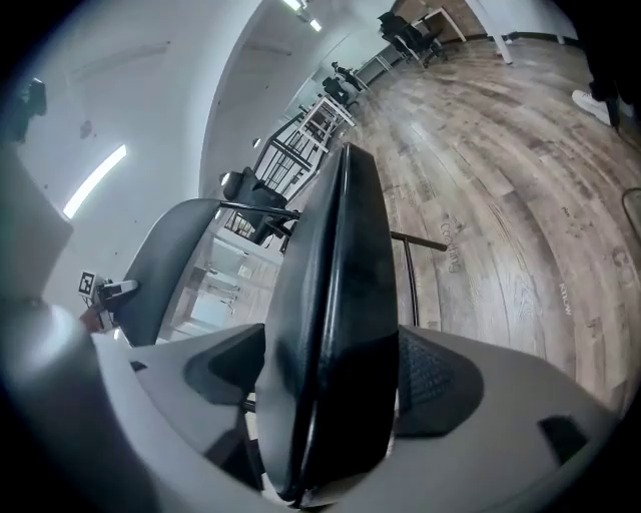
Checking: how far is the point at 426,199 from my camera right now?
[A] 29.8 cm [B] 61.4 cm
B
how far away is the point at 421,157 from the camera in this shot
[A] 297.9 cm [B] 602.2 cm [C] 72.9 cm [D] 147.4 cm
C
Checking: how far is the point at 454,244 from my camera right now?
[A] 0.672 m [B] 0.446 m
B
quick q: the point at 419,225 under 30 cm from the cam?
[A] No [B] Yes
A
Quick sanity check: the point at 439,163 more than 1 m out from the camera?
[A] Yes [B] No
B
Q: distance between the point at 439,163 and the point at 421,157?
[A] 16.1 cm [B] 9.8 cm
A
